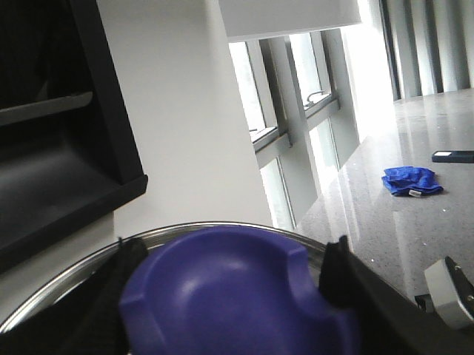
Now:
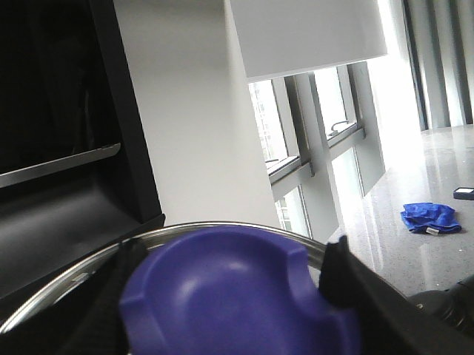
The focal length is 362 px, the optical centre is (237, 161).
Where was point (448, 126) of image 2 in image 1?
[420, 95]
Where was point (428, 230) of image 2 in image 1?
[411, 192]
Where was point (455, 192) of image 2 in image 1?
[434, 156]
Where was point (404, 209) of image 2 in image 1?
[384, 174]
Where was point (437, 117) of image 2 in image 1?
[409, 88]
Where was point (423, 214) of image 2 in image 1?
[404, 177]
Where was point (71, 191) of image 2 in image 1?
[37, 149]
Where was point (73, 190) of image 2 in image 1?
[39, 148]
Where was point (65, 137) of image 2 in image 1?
[26, 86]
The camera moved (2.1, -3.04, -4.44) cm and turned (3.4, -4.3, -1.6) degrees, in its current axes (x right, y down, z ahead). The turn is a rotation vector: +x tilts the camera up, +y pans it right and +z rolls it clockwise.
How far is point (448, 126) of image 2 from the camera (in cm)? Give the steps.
Same point in image 1: (420, 95)
Lens distortion: small
Without the rotation = (420, 95) rotated by (-3.4, 4.3, 1.6) degrees = (455, 120)
Parallax in x = 455 - 448 = 7 px, too small to triangulate
Depth by eye ≈ 229.0 cm
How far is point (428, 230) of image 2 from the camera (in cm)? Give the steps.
Same point in image 1: (411, 192)
Lens distortion: small
Without the rotation = (411, 192) rotated by (-3.4, 4.3, 1.6) degrees = (446, 221)
Parallax in x = 446 - 428 = 18 px
Pixels from centre = 446 - 237 = 209 px
Depth = (focal length · move right - pixels from centre · move ahead) / parallax = (362 · 2.1 - 209 · (-4.44)) / 18 = (760.2 - (-927.96)) / 18 = 1688.16 / 18 = 93.8 cm
